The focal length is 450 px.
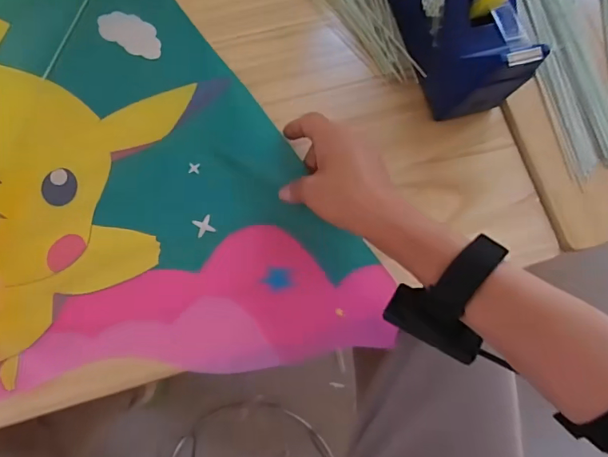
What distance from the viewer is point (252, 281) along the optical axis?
17.06 inches

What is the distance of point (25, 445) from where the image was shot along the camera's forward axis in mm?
424

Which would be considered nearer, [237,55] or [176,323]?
[176,323]

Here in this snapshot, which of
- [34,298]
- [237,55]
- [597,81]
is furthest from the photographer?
[597,81]

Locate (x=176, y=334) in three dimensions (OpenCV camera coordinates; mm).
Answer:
(-122, 100, 407)

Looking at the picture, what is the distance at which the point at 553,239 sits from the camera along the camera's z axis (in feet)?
1.64

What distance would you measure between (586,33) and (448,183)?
0.23m

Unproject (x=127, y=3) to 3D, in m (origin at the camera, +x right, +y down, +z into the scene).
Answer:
(-0.189, -0.239, 0.446)

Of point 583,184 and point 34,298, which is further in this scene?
point 583,184

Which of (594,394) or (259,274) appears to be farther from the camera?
(259,274)

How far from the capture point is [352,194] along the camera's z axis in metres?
0.35

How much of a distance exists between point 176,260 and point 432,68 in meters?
0.32

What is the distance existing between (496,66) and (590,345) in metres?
0.23

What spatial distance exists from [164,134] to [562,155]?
40.4 cm

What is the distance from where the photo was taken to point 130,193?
42.2cm

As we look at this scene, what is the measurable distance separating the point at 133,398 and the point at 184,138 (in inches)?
20.30

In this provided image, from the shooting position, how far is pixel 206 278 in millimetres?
427

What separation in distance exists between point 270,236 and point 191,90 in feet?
0.56

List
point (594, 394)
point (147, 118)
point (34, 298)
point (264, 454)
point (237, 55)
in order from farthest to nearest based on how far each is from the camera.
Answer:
1. point (264, 454)
2. point (237, 55)
3. point (147, 118)
4. point (34, 298)
5. point (594, 394)

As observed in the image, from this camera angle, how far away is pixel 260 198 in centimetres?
44.3

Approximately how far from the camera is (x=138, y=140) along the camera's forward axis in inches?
16.84

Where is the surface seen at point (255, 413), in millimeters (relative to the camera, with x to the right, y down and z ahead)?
(-107, 377, 912)

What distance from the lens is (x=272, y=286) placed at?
435mm
